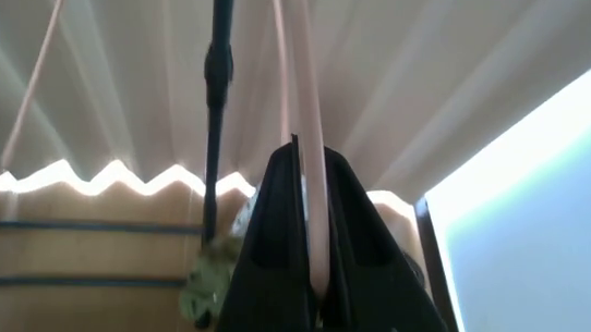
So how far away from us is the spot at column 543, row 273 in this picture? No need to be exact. 830 mm
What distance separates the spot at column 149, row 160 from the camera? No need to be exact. 991 mm
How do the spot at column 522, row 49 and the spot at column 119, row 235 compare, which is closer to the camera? the spot at column 522, row 49
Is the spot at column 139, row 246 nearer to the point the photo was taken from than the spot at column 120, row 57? no
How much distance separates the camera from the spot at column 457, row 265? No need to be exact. 1087 mm
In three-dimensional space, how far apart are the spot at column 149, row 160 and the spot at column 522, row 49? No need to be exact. 935 mm
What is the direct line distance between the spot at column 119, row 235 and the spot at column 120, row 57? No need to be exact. 537 mm
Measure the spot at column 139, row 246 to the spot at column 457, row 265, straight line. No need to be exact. 947 mm
